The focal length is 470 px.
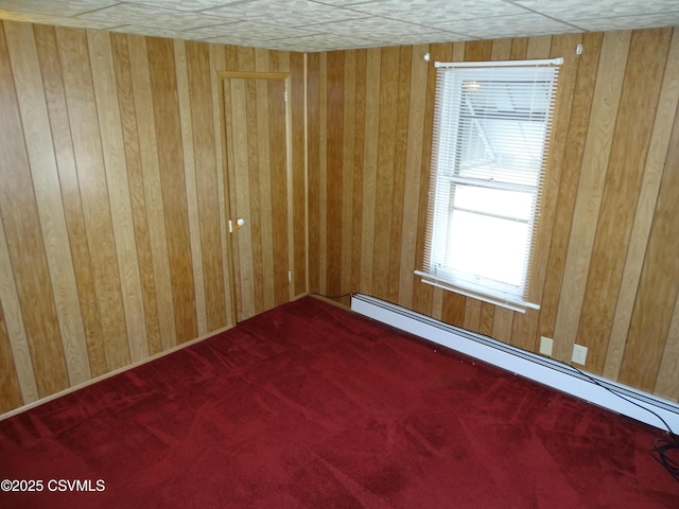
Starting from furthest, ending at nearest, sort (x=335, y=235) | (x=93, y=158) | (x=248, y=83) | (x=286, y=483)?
(x=335, y=235)
(x=248, y=83)
(x=93, y=158)
(x=286, y=483)

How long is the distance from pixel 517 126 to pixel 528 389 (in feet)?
5.85

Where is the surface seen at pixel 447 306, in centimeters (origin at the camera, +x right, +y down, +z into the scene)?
(86, 42, 380)

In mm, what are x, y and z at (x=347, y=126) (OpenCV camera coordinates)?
(68, -1097, 4055)

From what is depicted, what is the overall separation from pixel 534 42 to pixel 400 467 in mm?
2640

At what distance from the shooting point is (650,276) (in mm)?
2809

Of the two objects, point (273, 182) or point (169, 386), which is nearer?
point (169, 386)

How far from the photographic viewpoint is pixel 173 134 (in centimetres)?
336

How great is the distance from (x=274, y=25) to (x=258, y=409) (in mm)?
2310

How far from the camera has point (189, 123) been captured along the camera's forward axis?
3.43 metres

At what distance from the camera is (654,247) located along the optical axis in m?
2.77

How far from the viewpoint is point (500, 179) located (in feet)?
10.7

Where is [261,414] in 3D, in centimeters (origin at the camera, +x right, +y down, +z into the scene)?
(-50, 102, 302)

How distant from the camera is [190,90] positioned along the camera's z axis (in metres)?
3.38

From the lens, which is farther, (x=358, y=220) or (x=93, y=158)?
(x=358, y=220)

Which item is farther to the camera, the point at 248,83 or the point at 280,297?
the point at 280,297

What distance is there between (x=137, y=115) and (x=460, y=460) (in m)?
2.95

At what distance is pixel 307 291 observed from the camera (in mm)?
4773

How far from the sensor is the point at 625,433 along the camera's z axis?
9.35ft

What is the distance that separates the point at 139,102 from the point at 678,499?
3.86 metres

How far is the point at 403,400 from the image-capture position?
3.16m

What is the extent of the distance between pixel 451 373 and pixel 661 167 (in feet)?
6.12

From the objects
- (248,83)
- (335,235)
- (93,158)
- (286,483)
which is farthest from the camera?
(335,235)
